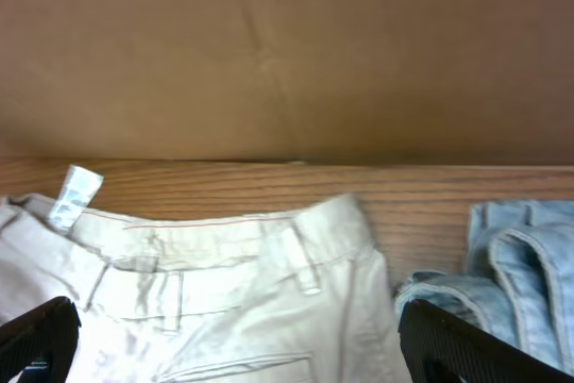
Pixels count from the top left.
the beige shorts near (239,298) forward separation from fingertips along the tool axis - 15.9 cm
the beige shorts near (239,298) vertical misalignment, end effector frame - 13.6 cm down
